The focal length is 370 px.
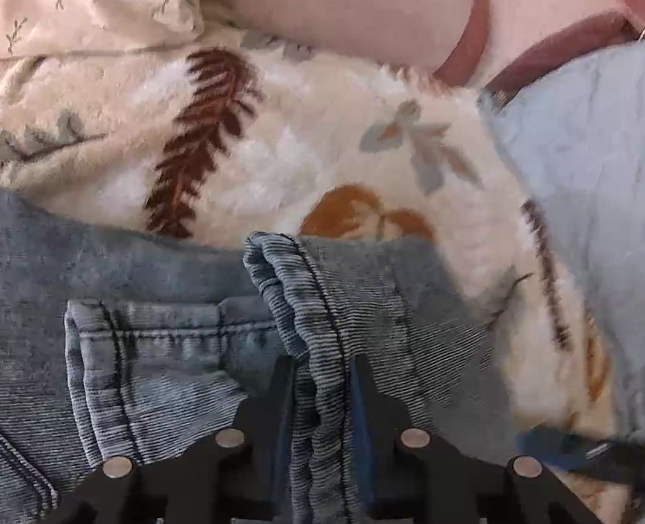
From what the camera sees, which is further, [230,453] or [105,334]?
[105,334]

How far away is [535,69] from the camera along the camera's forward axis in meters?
0.455

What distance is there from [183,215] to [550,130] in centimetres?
48.5

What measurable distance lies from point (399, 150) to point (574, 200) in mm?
289

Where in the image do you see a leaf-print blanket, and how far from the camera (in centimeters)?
(265, 138), 24.1 centimeters

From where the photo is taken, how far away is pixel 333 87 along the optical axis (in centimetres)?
32.2

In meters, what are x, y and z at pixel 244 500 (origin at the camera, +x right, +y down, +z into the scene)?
(-0.016, 0.048, 0.064)

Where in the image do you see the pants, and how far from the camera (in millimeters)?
(326,338), 130 millimeters

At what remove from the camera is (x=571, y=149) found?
41.3 cm

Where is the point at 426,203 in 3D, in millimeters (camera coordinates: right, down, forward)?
(87, -49, 303)

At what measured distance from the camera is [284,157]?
242mm

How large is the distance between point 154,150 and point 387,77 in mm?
303

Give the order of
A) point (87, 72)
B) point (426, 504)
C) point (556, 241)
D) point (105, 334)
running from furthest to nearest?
point (556, 241), point (87, 72), point (105, 334), point (426, 504)

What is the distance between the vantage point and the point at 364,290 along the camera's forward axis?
6.02 inches

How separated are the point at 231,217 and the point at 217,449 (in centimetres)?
14.6

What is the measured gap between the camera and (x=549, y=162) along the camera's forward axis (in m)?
0.432

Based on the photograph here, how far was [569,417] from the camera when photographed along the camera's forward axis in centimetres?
29.2

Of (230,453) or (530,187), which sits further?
(530,187)

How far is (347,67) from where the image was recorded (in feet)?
1.177
